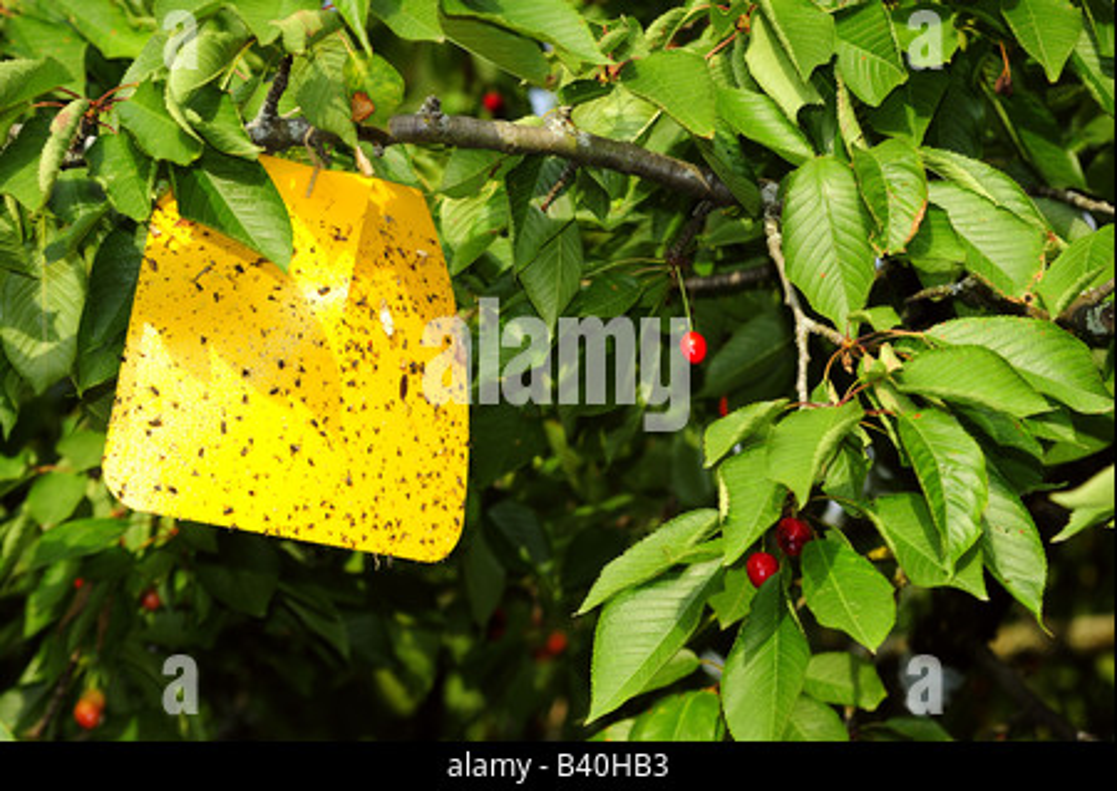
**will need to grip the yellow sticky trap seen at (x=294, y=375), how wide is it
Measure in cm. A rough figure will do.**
20 cm

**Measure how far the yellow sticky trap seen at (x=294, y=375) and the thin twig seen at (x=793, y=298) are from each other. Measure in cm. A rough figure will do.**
34 cm

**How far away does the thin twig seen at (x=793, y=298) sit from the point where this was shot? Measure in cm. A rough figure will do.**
120 cm

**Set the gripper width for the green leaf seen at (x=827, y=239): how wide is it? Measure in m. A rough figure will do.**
0.05 m

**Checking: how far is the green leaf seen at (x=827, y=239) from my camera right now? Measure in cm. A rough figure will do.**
113 cm

